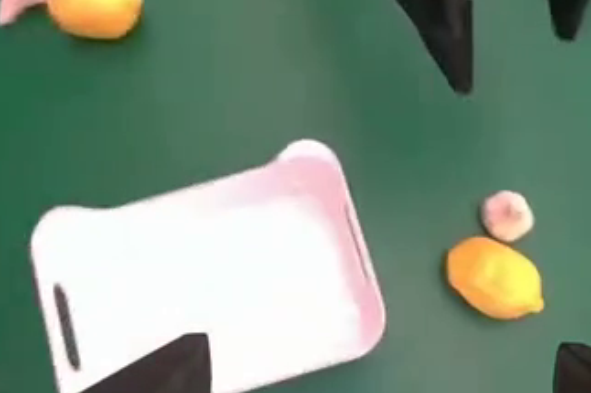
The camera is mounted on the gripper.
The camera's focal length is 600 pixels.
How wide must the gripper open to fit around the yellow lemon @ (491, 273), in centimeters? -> 4.7 centimetres
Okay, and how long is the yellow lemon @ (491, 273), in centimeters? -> 7.0 centimetres
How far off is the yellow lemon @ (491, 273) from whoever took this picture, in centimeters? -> 39.2 centimetres
